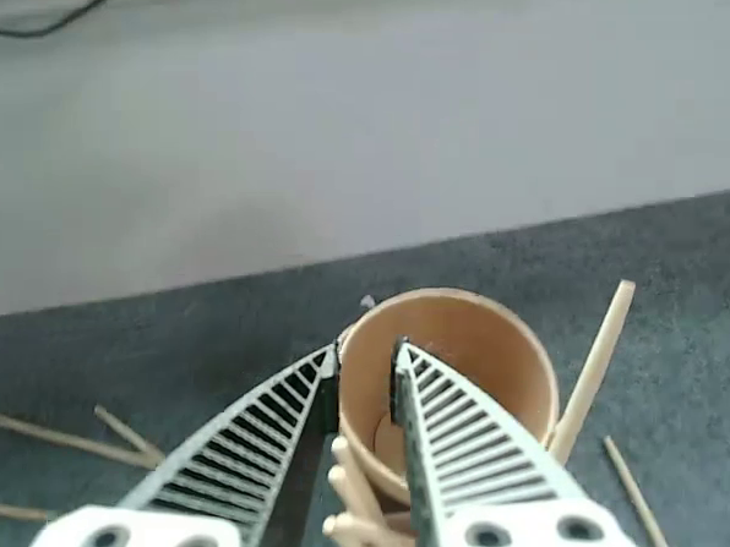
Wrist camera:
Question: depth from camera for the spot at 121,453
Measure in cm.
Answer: About 36.1 cm

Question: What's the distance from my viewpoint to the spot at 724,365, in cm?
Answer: About 37.5 cm

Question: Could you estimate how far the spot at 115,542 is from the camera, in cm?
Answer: About 7.3 cm

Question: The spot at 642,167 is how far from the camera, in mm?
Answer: About 428 mm

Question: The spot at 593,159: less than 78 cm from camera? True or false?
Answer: True

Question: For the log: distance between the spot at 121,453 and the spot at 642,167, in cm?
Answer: About 42.6 cm

